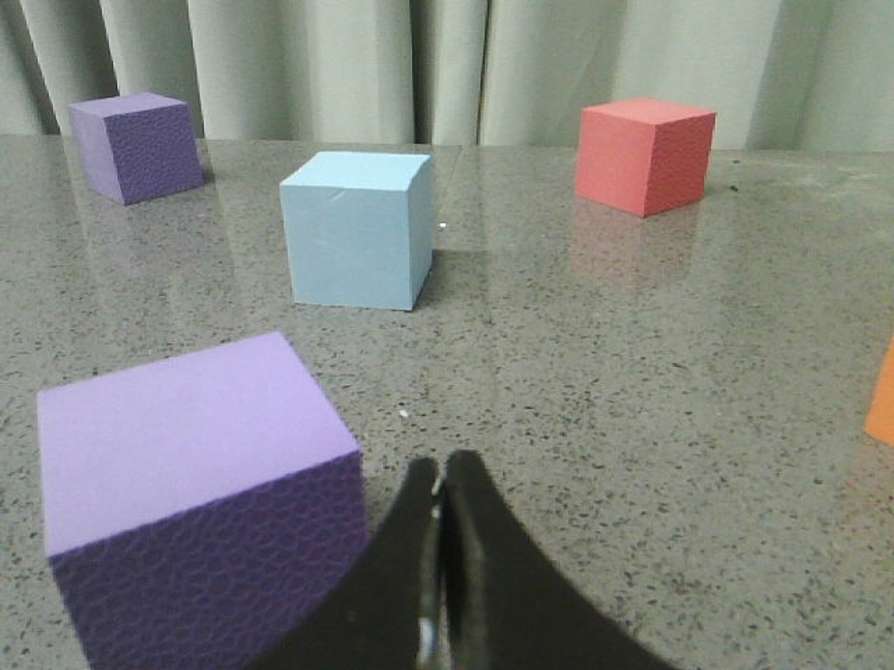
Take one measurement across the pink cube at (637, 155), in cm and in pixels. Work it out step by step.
True size: about 8.5 cm
Endpoints: (579, 146), (708, 167)
Apparent size = sqrt((708 - 579)^2 + (167 - 146)^2) = 131 px
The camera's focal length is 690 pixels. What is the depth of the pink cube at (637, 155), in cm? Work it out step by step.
Depth = focal length * true size / apparent size = 690 * 8.5 / 131 = 44.8 cm
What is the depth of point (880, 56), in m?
0.566
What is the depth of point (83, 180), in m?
0.524
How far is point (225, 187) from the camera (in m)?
0.508
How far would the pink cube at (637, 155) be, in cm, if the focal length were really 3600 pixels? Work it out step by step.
Depth = focal length * true size / apparent size = 3600 * 8.5 / 131 = 233.6 cm
